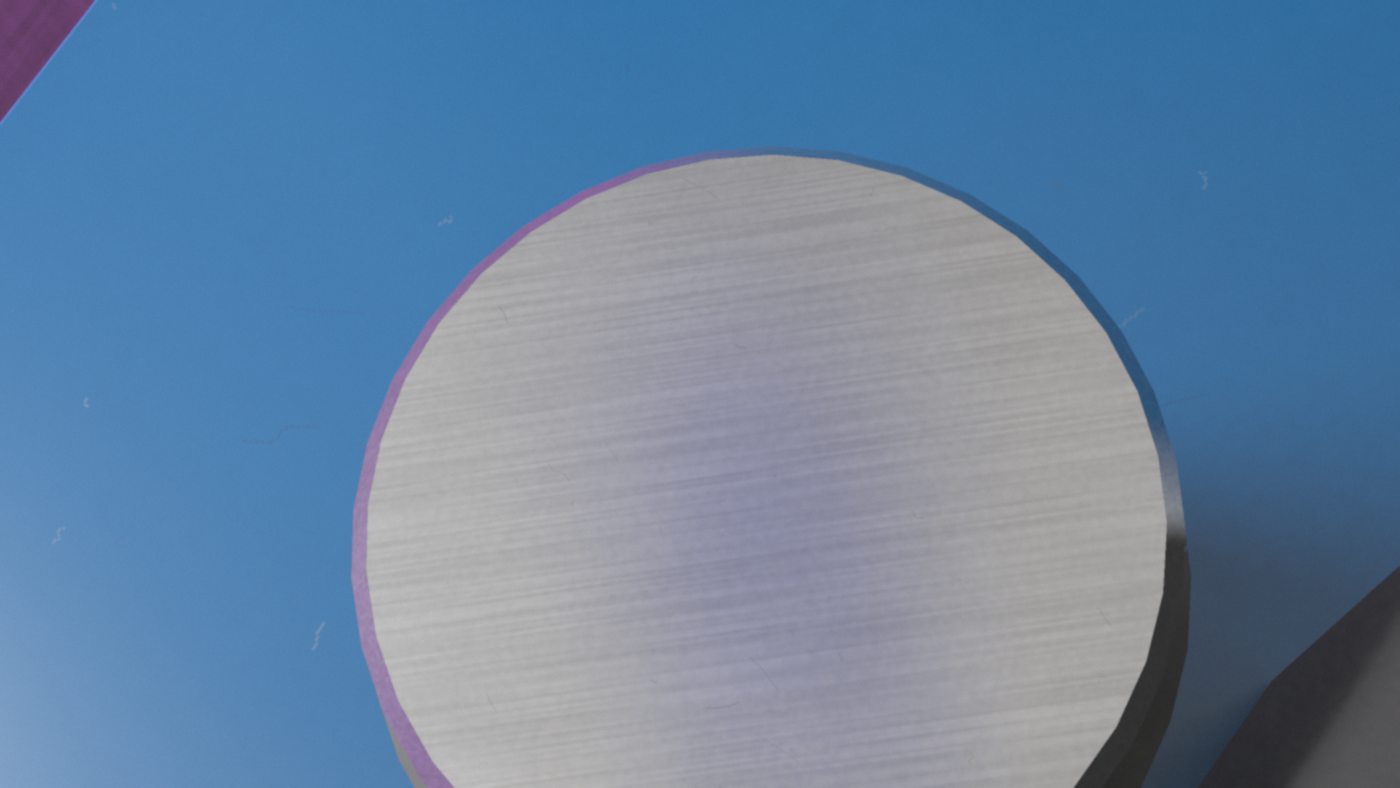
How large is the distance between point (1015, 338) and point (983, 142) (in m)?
0.151

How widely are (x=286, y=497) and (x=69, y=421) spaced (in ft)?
0.141

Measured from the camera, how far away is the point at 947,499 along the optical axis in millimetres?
167

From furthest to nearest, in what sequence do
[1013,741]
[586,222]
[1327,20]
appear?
[1327,20] > [586,222] > [1013,741]

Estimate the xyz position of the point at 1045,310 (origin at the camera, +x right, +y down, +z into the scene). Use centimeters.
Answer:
(3.3, -0.8, 17.3)

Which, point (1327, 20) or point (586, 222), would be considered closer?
point (586, 222)

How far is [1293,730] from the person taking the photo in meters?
0.199

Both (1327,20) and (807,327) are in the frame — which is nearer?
(807,327)

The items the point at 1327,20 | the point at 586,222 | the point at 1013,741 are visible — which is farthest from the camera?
the point at 1327,20

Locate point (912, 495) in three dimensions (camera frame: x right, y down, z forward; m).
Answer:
(0.020, 0.009, 0.168)

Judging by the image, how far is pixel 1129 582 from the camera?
163mm

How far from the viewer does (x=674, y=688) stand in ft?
0.537

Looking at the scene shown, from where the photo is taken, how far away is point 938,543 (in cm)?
16.6

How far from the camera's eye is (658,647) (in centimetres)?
16.5

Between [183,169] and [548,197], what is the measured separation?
0.225ft

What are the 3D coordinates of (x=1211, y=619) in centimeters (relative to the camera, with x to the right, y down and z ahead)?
(8.1, 3.6, 28.4)

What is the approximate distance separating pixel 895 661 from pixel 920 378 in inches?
1.08

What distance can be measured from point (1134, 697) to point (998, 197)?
0.541 feet

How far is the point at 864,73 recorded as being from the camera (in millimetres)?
323

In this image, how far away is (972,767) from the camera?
0.159 m

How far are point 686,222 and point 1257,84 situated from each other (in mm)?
172

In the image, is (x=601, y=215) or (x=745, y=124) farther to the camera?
(x=745, y=124)

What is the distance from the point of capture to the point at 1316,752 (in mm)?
167
